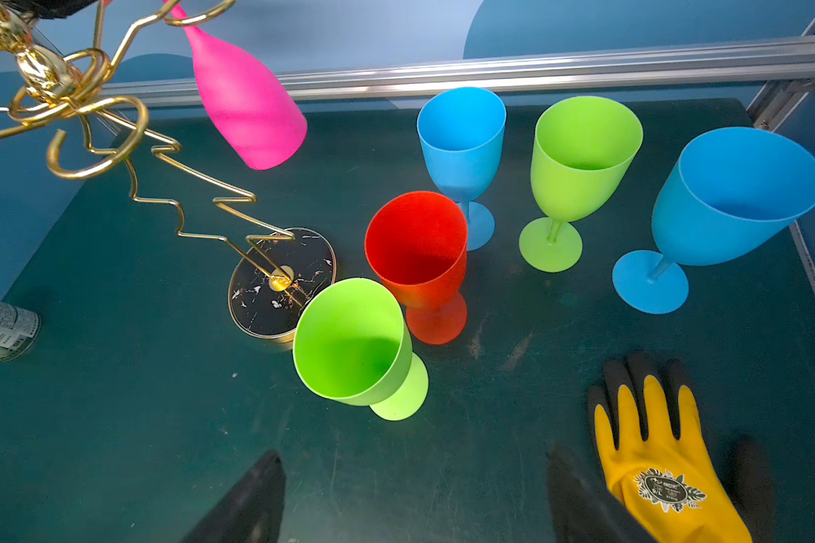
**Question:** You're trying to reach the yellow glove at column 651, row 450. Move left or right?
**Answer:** Right

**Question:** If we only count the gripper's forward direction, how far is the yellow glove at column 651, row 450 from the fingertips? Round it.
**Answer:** 13 cm

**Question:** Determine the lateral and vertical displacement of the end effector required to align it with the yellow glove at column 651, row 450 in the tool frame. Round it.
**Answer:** Right by 21 cm, down by 17 cm

